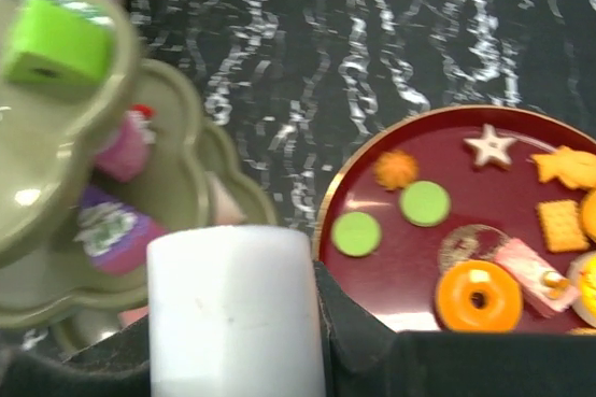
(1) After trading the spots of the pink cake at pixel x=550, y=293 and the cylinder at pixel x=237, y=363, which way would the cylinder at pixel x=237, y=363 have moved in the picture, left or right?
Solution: right
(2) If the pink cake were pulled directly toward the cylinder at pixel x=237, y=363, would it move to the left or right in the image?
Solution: left
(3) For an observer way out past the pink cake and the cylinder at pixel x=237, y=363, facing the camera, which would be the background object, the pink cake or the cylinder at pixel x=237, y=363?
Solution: the cylinder
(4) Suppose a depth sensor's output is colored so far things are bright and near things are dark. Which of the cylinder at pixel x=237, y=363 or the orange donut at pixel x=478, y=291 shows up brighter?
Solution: the orange donut
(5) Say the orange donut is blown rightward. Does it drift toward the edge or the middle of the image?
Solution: the edge
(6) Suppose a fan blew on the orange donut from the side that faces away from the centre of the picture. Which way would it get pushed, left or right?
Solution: left
